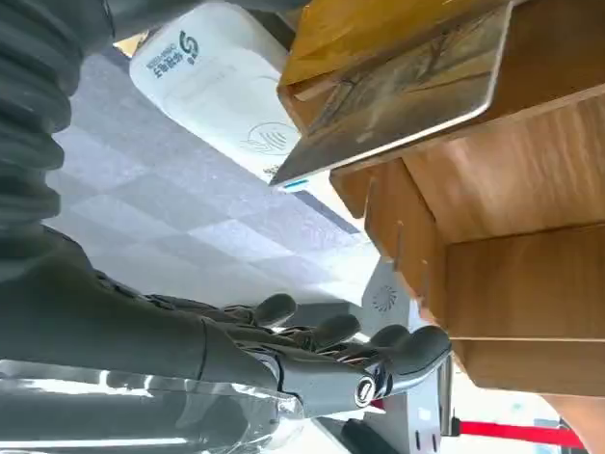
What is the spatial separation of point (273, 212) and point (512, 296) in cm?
200.1

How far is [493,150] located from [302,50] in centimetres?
9.2

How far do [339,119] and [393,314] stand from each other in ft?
4.246

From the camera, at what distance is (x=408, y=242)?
19.1 centimetres

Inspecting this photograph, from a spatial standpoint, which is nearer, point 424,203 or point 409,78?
point 409,78

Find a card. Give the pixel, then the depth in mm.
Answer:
[394, 91], 99 mm

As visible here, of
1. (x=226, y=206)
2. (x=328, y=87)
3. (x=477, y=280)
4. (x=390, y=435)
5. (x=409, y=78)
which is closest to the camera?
(x=409, y=78)

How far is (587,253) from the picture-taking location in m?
0.171

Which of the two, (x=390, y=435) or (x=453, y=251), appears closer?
(x=453, y=251)

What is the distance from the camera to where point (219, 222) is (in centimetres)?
244.2

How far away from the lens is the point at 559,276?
174mm

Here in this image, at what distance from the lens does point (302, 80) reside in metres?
0.141

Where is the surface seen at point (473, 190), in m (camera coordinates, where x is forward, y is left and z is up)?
(0.192, -0.082, 0.017)

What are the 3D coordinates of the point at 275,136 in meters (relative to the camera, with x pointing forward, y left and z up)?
(0.234, 0.015, 0.050)

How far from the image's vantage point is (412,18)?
0.383 feet

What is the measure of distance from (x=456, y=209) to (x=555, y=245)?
0.048m

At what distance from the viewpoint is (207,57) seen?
0.630ft

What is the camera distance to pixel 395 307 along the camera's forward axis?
133.8 cm
